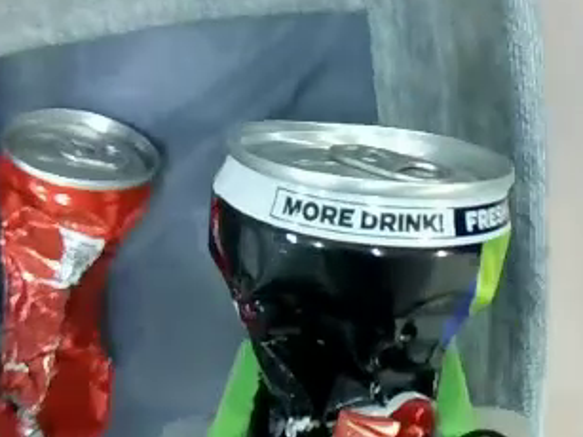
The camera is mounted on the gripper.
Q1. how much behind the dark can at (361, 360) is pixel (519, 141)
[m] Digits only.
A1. 0.054

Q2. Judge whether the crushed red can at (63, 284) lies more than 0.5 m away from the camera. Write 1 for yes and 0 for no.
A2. 0

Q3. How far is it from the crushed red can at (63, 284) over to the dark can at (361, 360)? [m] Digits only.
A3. 0.134

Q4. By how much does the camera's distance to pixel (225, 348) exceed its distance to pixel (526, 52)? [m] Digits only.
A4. 0.118

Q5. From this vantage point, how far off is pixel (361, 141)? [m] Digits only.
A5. 0.122

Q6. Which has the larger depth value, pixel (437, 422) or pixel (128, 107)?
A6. pixel (128, 107)

